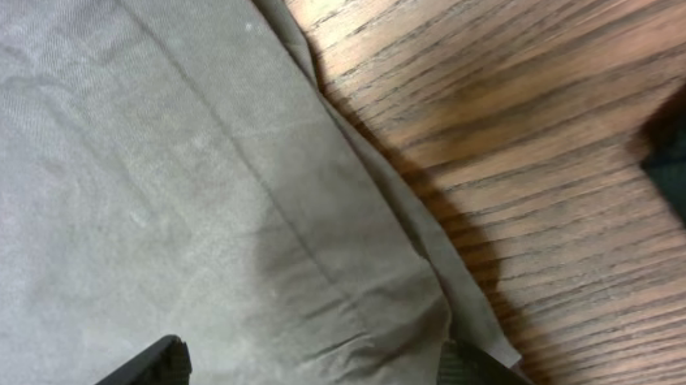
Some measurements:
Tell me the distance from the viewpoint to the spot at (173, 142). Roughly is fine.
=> 142mm.
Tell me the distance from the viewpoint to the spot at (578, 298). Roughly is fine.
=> 137mm.
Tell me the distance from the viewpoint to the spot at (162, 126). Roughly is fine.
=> 142mm.
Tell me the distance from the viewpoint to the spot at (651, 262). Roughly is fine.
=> 129mm.
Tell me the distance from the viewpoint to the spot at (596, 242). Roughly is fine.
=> 130mm.
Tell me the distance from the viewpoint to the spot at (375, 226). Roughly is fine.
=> 139mm.
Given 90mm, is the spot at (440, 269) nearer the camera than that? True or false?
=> False.
